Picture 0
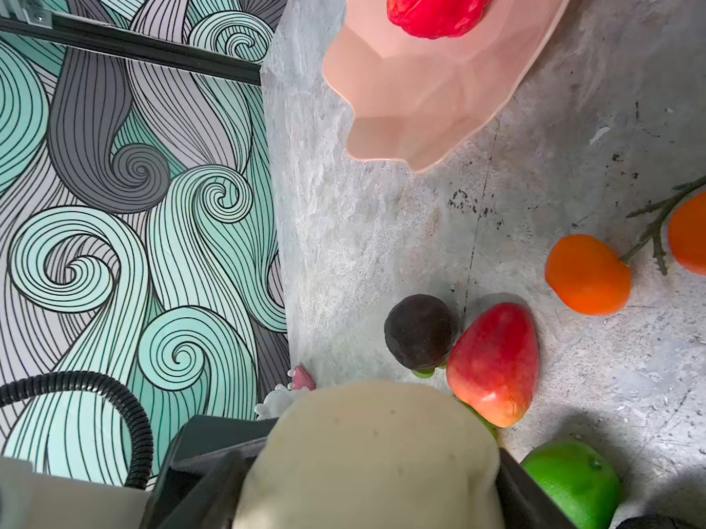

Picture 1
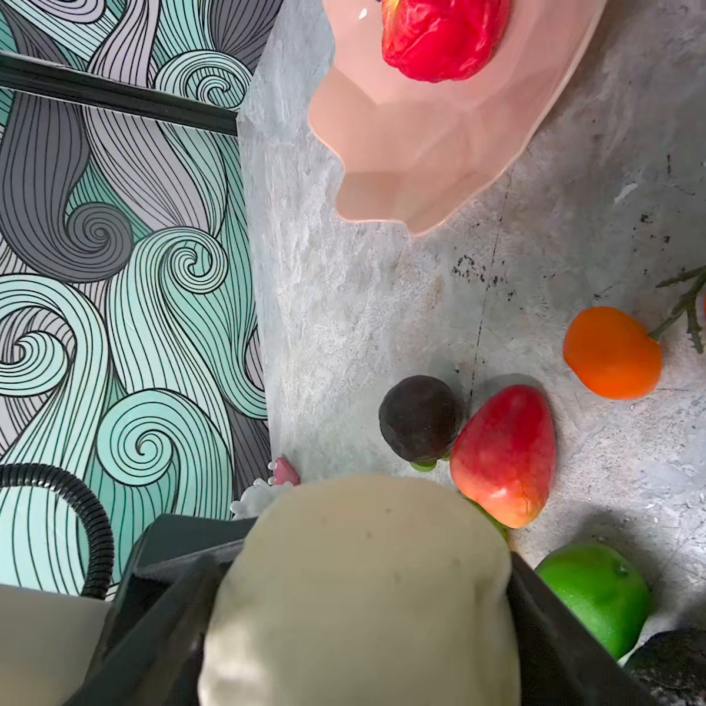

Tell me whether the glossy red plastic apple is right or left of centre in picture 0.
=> Right
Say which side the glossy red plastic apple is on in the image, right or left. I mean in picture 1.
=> Right
